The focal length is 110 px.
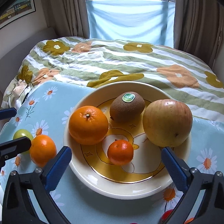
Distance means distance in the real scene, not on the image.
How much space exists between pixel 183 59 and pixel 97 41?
0.823m

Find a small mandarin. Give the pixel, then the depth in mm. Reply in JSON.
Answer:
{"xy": [120, 152], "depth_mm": 126}

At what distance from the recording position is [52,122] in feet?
0.692

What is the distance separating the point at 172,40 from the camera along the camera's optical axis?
3.028ft

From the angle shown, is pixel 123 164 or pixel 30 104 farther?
pixel 30 104

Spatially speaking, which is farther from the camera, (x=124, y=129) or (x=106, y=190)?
(x=124, y=129)

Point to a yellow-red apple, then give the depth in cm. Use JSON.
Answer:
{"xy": [167, 122], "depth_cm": 10.7}

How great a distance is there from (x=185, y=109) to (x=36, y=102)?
1.171ft

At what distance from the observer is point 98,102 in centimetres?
20.7

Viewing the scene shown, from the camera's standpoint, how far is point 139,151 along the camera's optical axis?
151mm

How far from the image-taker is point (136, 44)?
0.809 meters

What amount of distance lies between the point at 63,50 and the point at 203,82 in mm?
1270

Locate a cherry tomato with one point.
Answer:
(166, 213)

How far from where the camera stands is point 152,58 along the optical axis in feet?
2.190

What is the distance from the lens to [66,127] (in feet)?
0.516

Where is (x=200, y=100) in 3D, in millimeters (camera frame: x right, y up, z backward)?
(463, 69, -411)

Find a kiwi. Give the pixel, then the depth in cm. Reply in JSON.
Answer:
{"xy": [127, 106], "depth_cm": 16.1}

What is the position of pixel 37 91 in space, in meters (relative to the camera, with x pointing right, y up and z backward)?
(-0.249, 0.072, -0.285)

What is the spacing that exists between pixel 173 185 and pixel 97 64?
0.751 metres

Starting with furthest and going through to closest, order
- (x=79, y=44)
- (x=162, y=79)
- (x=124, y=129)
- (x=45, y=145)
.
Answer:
(x=79, y=44) > (x=162, y=79) > (x=124, y=129) > (x=45, y=145)

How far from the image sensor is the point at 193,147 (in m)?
0.143

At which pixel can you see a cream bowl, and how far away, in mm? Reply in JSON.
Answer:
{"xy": [132, 191], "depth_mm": 102}
